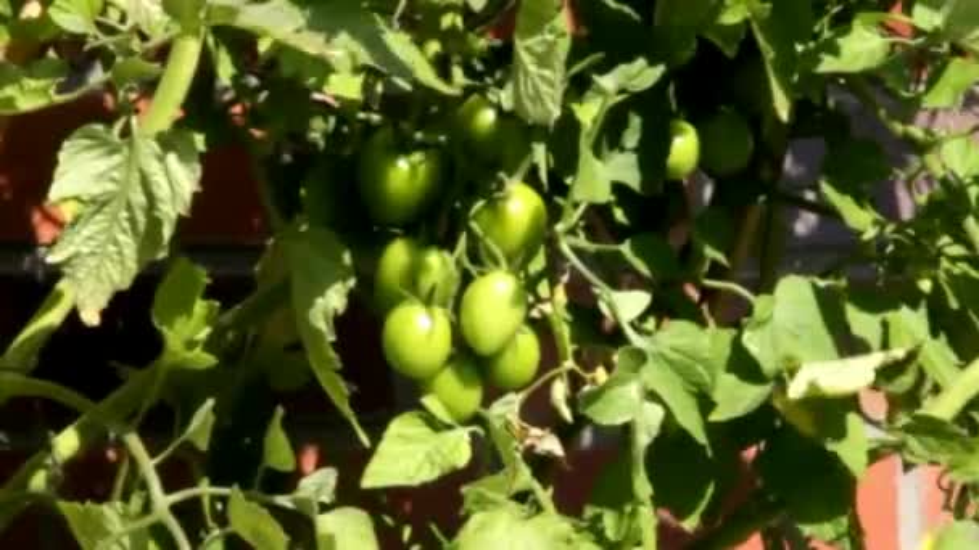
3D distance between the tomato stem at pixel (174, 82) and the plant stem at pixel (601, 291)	0.23 m
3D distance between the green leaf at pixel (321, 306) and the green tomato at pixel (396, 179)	0.07 m
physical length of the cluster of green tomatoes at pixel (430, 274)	0.13 m
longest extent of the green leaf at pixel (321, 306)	0.09 m
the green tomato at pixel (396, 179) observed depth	1.25 m
